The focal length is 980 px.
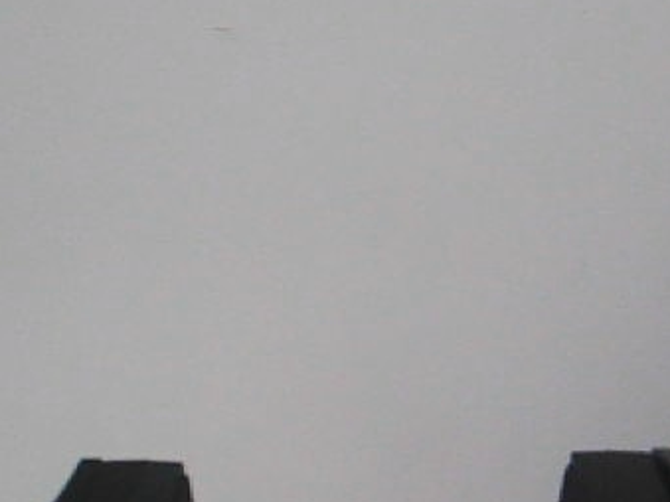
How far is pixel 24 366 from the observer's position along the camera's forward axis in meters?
0.75

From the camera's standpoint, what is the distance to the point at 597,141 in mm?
690

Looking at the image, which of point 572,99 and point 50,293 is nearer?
point 572,99

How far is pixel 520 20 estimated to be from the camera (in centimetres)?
68.2

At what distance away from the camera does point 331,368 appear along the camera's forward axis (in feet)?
2.40

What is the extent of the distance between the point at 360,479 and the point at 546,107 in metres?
0.31

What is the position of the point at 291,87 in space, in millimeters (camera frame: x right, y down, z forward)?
(-31, -117, 704)

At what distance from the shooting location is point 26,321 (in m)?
0.75

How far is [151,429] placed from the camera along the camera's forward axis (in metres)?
0.75

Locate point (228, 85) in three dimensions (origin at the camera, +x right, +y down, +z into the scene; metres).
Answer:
(-0.076, -0.119, 0.707)

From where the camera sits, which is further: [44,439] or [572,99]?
[44,439]

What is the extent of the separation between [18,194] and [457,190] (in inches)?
12.72

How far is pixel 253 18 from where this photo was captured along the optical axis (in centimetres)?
69.7

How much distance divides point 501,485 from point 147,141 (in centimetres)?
36.8

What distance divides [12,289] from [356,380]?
0.27 metres

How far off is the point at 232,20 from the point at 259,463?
13.01 inches

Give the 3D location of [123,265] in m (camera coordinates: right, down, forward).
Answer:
(-0.157, 0.011, 0.734)

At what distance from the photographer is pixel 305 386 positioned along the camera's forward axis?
2.408 feet

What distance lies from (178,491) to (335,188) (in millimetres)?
604

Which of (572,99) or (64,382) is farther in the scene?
(64,382)

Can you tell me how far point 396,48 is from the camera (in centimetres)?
69.3
